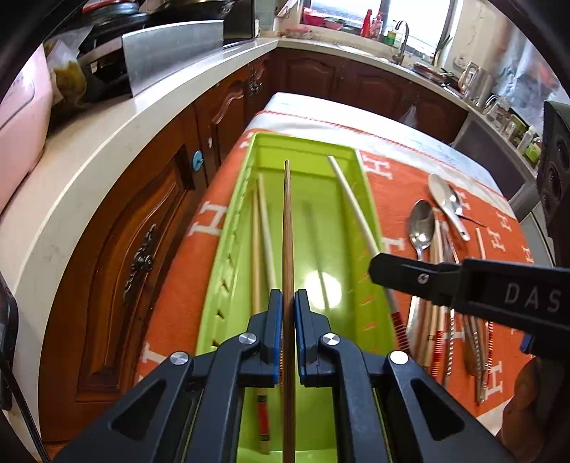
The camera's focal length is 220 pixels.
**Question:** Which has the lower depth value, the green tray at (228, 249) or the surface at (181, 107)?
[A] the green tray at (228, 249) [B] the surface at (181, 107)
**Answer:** [A]

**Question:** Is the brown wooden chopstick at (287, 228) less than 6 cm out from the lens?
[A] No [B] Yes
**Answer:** [A]

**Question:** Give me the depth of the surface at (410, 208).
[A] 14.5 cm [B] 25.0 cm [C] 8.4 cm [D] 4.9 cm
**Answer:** [B]

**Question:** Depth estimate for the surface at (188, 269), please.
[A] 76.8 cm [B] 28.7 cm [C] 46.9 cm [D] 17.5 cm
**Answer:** [D]

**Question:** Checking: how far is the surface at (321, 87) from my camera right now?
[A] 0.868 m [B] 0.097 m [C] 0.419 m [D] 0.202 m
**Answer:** [A]

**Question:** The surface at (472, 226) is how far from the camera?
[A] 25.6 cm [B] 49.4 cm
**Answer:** [A]

